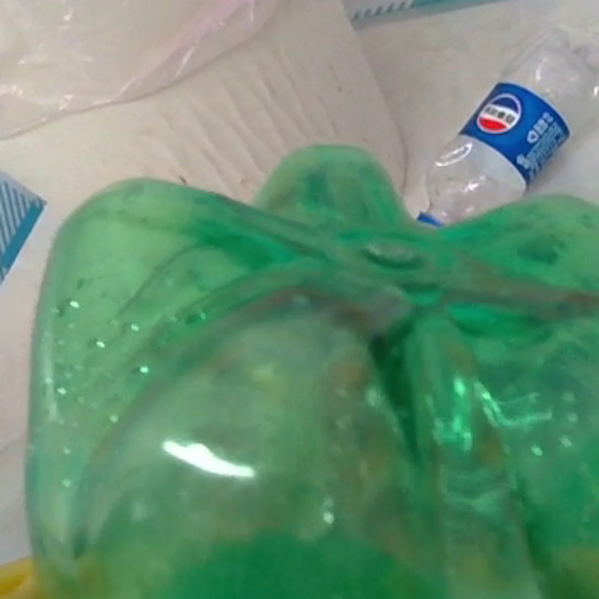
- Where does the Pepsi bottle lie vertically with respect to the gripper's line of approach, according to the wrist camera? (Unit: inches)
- up 1.0 inches
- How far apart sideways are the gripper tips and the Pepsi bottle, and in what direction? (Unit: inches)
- right 5.7 inches
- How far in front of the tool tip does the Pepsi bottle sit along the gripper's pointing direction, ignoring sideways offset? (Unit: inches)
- 14.2 inches
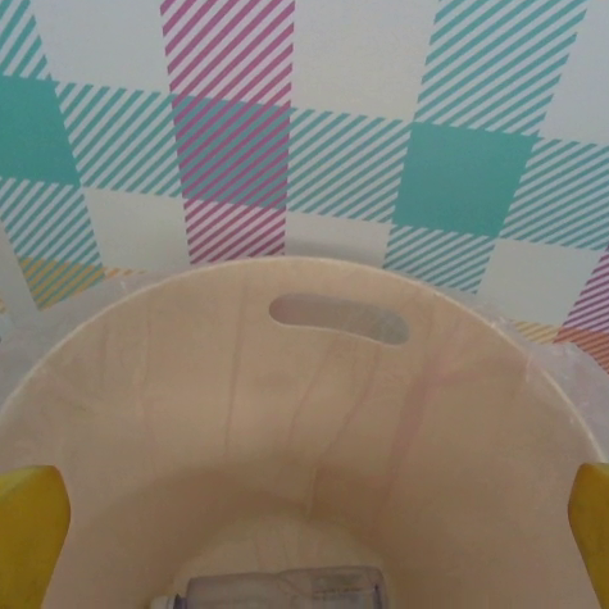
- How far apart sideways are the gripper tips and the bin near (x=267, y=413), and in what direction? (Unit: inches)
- left 1.4 inches
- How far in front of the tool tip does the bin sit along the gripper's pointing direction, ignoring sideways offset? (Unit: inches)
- 9.3 inches
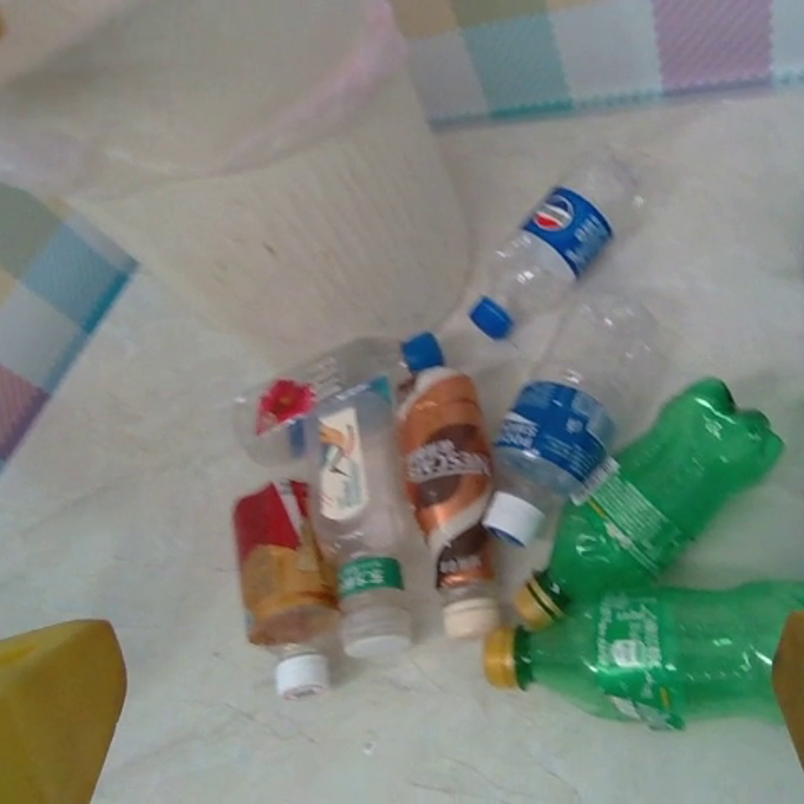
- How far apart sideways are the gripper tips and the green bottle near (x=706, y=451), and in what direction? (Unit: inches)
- right 5.2 inches
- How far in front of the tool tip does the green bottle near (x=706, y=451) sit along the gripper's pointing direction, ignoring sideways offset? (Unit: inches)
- 8.4 inches
